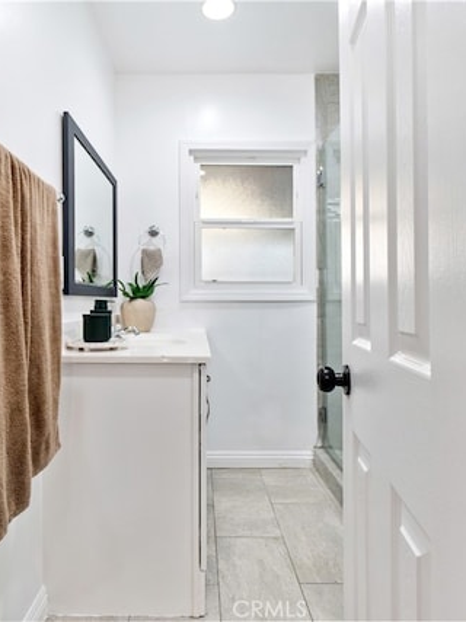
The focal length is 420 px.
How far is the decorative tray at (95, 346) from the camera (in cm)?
151.0
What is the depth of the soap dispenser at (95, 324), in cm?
161.0
